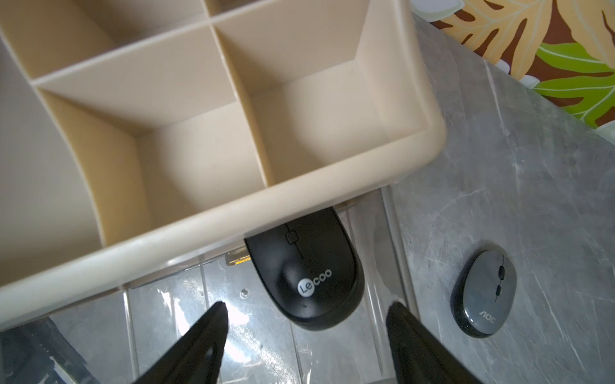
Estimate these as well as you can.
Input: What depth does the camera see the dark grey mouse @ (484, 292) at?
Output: approx. 267 mm
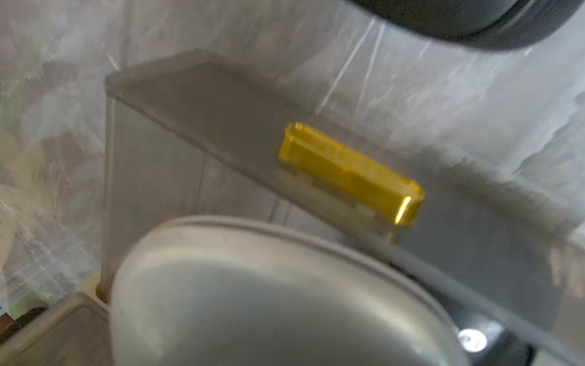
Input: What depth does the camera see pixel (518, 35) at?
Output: approx. 134 mm
